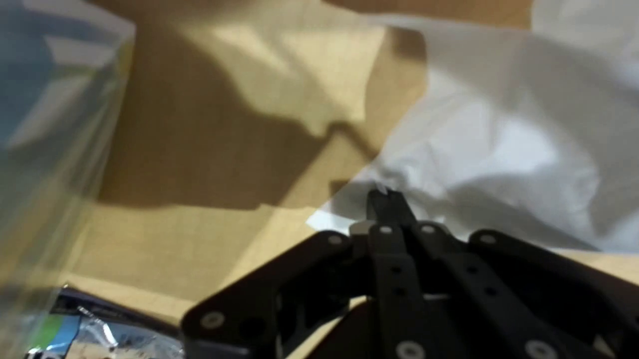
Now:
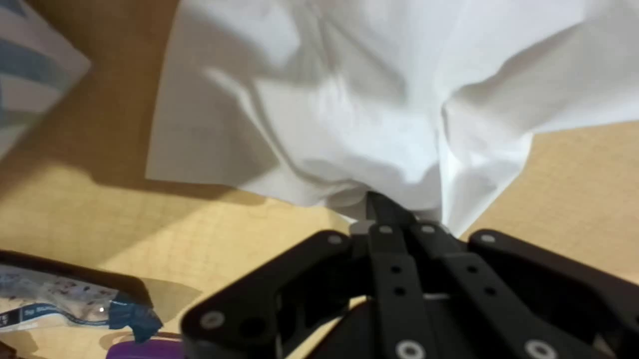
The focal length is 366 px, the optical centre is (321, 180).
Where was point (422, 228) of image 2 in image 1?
on the gripper
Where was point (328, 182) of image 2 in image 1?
hidden
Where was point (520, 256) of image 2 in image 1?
on the gripper
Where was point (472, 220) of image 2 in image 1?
hidden
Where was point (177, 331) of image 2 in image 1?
on the gripper
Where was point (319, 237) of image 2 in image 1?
on the gripper
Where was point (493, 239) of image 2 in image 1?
on the gripper
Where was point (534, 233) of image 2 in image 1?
hidden
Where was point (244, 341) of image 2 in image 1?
on the gripper
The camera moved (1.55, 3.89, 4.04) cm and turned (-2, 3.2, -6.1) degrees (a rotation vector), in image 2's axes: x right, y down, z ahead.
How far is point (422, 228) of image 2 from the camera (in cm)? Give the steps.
Match in image 1: it moves with the camera, so can't triangulate
Depth by eye ~ 12.8 cm
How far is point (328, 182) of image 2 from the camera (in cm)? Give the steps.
Match in image 1: hidden, so can't triangulate
Depth by eye ~ 15.6 cm
